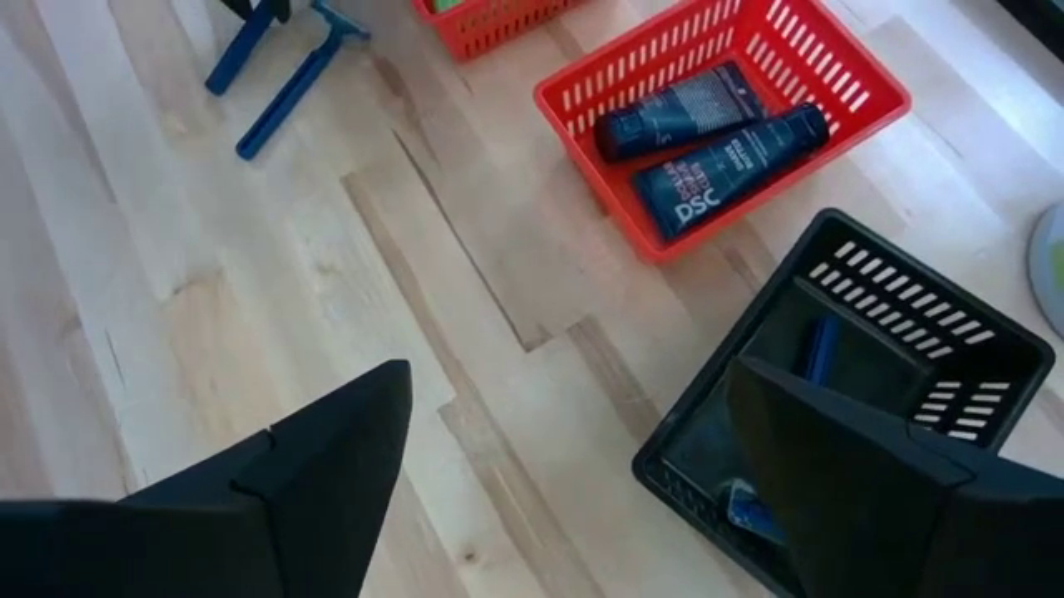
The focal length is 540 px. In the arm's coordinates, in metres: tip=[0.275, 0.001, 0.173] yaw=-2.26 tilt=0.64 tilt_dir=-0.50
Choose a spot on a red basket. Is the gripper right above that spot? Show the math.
Red basket: pixel (730, 115)
Where the gripper would land: (597, 425)
Error right in the image ≈ 0.082 m
Error up in the image ≈ 0.174 m
Image right, in the arm's axes = (cos(yaw), sin(yaw)) = (cos(-2.26), sin(-2.26)) = (-0.636, -0.772)
Image up, in the arm's axes = (-sin(yaw), cos(yaw)) = (0.772, -0.636)
Move = error right · image right + error up · image up = 0.082 · (-0.636, -0.772) + 0.174 · (0.772, -0.636) = (0.082, -0.174) m
New position = tip + move = (0.275, 0.001) + (0.082, -0.174) = (0.357, -0.173) m
Distance to move = √(0.082² + (-0.174)²) = 0.192 m
Lined up (within 0.02 m)? 0.192 ≥ 0.02, so no
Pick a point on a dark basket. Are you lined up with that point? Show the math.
Dark basket: pixel (848, 374)
Where the gripper would land: (597, 425)
Error right in the image ≈ 0.130 m
Error up in the image ≈ 0.026 m
Image right, in the arm's axes = (cos(yaw), sin(yaw)) = (cos(-2.26), sin(-2.26)) = (-0.636, -0.772)
Image up, in the arm's axes = (-sin(yaw), cos(yaw)) = (0.772, -0.636)
Move = error right · image right + error up · image up = 0.130 · (-0.636, -0.772) + 0.026 · (0.772, -0.636) = (-0.063, -0.117) m
New position = tip + move = (0.275, 0.001) + (-0.063, -0.117) = (0.212, -0.116) m
Distance to move = √((-0.063)² + (-0.117)²) = 0.133 m
Lined up (within 0.02 m)? 0.133 ≥ 0.02, so no
